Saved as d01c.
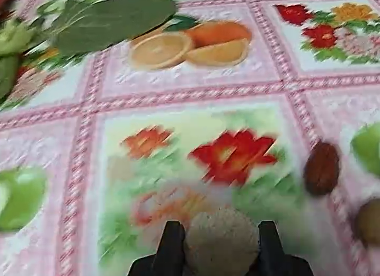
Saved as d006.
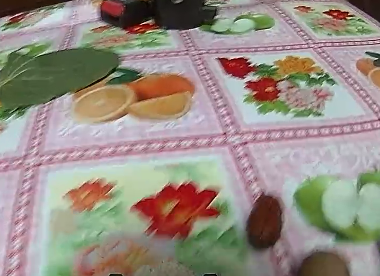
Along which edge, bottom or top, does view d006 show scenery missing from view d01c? top
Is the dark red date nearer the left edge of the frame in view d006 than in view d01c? yes
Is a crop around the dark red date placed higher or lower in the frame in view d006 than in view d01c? lower
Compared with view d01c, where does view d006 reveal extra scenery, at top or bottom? top
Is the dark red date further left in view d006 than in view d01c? yes
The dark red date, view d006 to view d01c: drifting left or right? right
